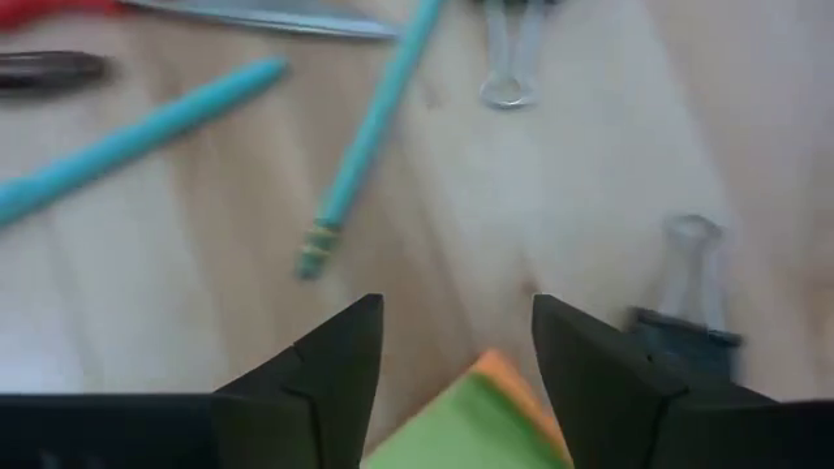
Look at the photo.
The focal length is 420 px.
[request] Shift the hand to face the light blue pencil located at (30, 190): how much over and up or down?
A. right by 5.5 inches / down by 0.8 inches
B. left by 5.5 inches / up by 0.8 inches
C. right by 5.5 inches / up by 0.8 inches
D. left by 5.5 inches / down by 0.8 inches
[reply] B
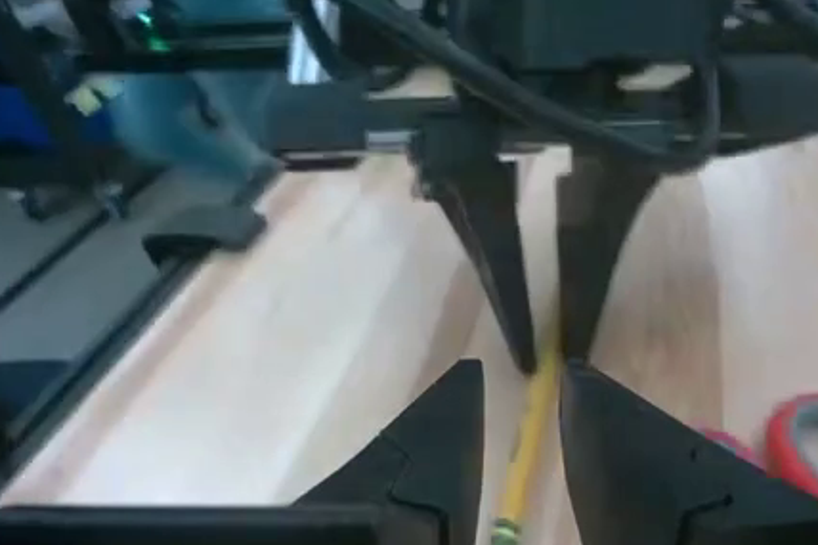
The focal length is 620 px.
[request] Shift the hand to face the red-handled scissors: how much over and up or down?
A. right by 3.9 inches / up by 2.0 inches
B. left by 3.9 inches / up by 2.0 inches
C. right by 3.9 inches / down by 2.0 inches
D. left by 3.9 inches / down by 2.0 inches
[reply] C
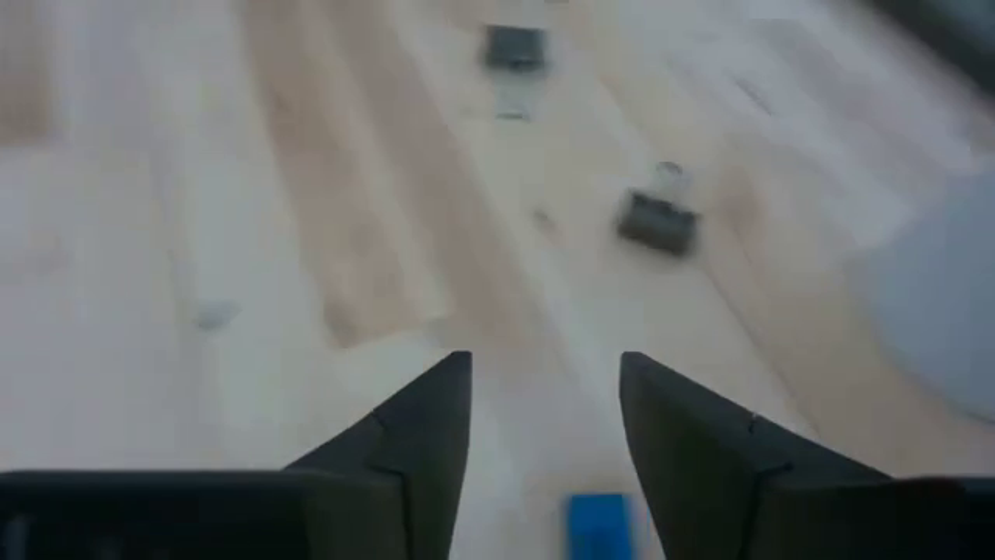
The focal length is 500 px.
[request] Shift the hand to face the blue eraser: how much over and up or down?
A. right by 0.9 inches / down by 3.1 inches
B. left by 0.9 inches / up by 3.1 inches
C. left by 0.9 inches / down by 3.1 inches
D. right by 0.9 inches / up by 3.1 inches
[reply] A
